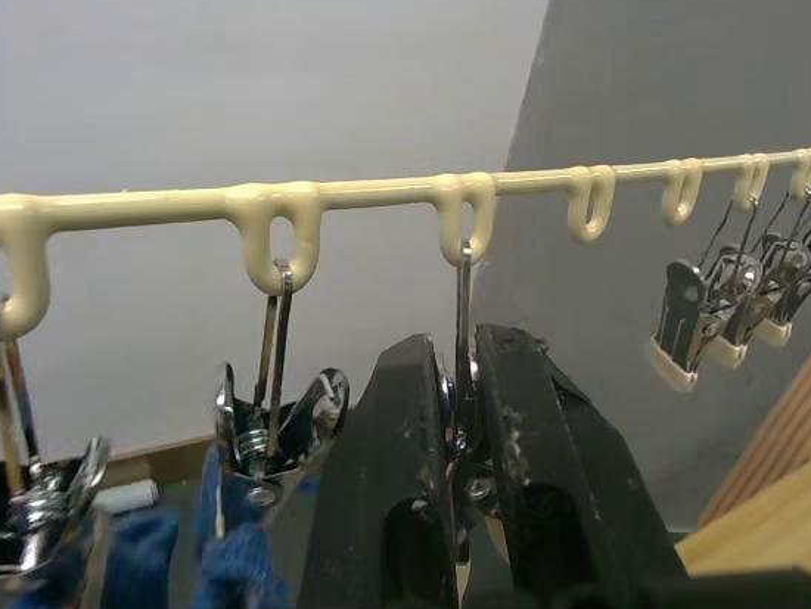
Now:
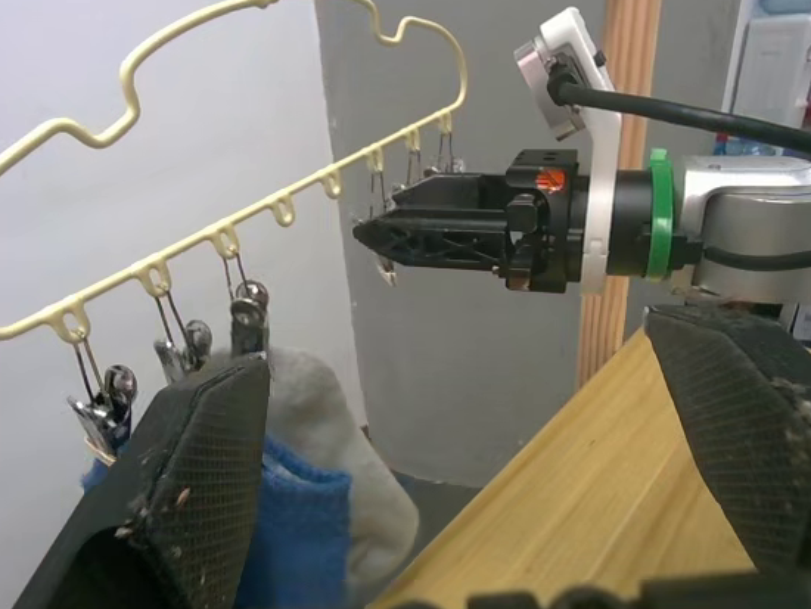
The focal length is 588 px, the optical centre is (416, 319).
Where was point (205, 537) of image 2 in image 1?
on the gripper
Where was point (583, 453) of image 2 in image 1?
hidden
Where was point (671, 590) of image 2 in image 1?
on the gripper
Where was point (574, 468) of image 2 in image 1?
out of view
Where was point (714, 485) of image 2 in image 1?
on the gripper
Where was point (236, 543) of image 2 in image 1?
on the gripper
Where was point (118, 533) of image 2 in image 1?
on the gripper
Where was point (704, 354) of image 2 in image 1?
on the gripper
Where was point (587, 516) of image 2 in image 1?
out of view
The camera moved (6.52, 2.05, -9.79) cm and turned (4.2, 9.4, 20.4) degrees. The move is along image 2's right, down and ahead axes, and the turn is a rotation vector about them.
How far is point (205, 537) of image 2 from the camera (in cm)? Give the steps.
In image 1: it moves with the camera, so can't triangulate
Depth ≈ 7.2 cm
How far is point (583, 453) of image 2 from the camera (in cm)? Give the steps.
In image 1: hidden, so can't triangulate
Depth ≈ 47.0 cm
